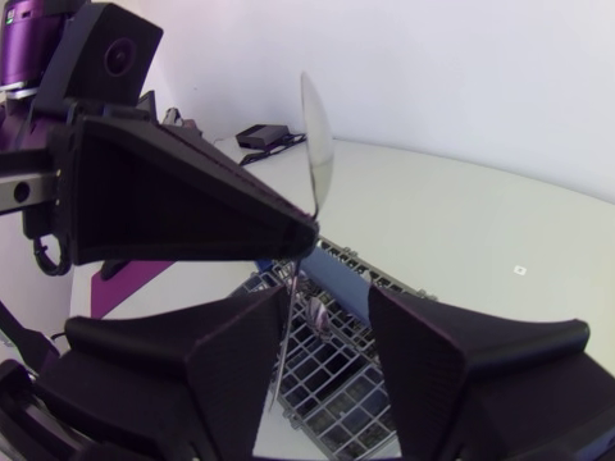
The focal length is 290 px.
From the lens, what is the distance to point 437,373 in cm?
6.3

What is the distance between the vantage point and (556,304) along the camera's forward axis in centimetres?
26.6

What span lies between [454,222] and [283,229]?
1.474ft

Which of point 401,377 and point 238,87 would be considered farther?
point 238,87

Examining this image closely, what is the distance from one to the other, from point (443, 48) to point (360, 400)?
629 mm

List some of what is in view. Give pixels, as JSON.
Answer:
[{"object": "spoon", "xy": [317, 128]}]

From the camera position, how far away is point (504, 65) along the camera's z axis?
0.395m

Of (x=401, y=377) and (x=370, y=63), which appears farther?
(x=370, y=63)

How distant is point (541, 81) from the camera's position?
1.157 ft

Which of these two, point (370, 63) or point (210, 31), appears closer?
point (370, 63)

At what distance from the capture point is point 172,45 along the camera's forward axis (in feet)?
5.225

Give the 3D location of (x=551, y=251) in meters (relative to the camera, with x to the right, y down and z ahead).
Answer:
(0.367, 0.038, 0.327)

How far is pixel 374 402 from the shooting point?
0.173m

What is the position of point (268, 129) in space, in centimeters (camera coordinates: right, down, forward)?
(-15.2, -37.9, 105.4)

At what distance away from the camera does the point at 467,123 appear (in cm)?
54.3

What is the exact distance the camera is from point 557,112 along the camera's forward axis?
35.7 cm

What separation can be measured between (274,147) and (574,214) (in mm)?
923

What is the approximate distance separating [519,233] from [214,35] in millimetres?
1434
